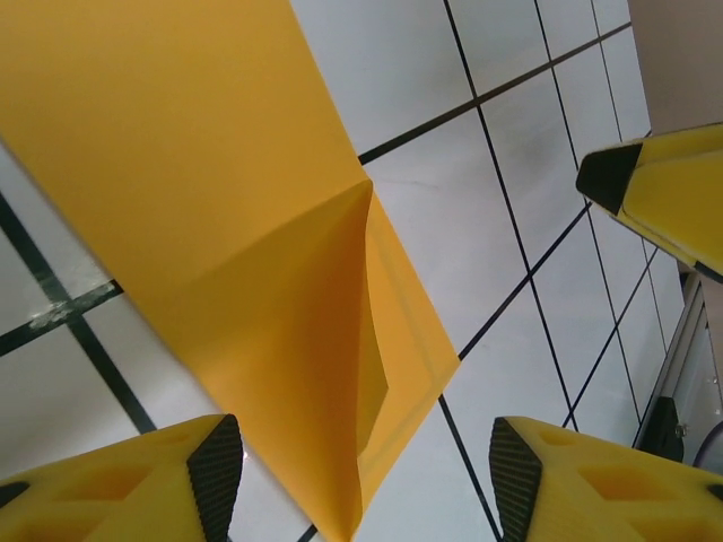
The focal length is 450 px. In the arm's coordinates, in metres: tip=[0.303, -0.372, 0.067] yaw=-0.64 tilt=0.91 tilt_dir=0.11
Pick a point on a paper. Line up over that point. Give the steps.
Paper: pixel (203, 169)
Going straight down, the gripper lands at: (241, 402)
Gap right in the image ≈ -0.016 m
Gap up in the image ≈ 0.067 m
Image right, in the arm's axes = (cos(yaw), sin(yaw)) = (cos(-0.64), sin(-0.64)) = (0.802, -0.597)
Image up, in the arm's axes = (-sin(yaw), cos(yaw)) = (0.597, 0.802)
Move = gap right * image right + gap up * image up = -0.016 * (0.802, -0.597) + 0.067 * (0.597, 0.802) = (0.027, 0.063) m
Goal = tip + move = (0.303, -0.372) + (0.027, 0.063) = (0.330, -0.309) m
Distance to move = sqrt(0.027^2 + 0.063^2) = 0.069 m
Lined up before moving (within 0.02 m)? 0.069 >= 0.02, so no
